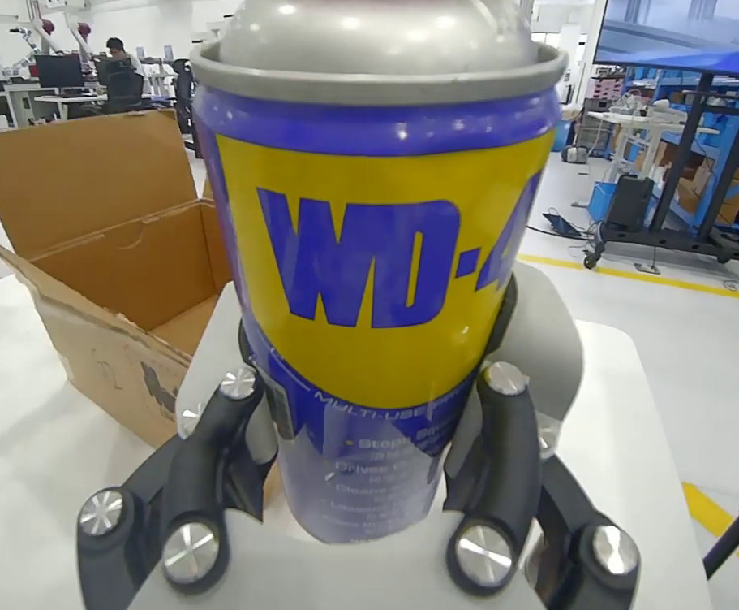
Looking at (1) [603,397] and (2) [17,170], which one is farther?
(1) [603,397]

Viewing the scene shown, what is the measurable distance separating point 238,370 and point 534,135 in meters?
0.08

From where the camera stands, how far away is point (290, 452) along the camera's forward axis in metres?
0.10

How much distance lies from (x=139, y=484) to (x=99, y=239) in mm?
449

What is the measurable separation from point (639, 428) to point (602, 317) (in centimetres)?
155.6

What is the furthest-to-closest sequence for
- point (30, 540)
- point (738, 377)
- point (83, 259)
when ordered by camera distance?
point (738, 377), point (83, 259), point (30, 540)

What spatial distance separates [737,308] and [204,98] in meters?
2.59

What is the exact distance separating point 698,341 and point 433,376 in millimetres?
2085

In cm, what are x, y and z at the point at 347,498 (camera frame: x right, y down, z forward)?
(-0.7, 5.2, 10.5)

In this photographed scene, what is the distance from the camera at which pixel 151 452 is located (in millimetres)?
378

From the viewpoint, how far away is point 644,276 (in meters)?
2.16

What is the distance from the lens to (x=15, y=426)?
0.39 m

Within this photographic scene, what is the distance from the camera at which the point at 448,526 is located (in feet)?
0.21

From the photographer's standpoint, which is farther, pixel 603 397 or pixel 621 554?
pixel 603 397

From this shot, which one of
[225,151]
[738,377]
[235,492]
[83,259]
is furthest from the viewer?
[738,377]

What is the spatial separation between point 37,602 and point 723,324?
2396mm

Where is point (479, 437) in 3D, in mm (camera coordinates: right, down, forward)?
(24, 29, 88)

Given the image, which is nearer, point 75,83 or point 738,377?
point 738,377

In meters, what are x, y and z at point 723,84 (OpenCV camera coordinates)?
(1.797, -1.103, 1.826)

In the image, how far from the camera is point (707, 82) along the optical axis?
1.79m

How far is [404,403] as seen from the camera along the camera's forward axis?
0.09 m

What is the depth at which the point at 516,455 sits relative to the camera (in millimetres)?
74

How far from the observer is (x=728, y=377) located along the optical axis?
4.721 ft
